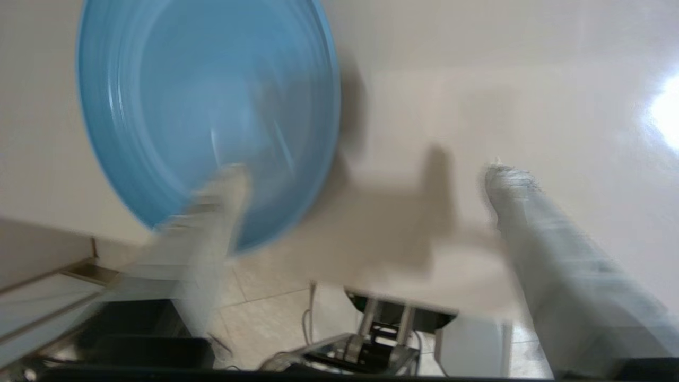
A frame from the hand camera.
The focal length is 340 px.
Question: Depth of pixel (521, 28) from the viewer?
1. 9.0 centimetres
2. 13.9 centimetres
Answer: 2

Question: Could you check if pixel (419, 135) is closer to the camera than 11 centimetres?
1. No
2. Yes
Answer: 1

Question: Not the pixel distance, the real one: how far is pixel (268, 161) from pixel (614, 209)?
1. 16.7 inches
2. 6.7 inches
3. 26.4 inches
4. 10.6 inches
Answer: 2

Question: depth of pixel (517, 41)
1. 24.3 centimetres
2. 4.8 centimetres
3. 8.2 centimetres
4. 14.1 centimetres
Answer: 4

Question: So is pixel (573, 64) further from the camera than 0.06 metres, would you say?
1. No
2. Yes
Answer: 2

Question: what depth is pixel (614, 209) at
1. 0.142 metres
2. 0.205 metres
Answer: 1

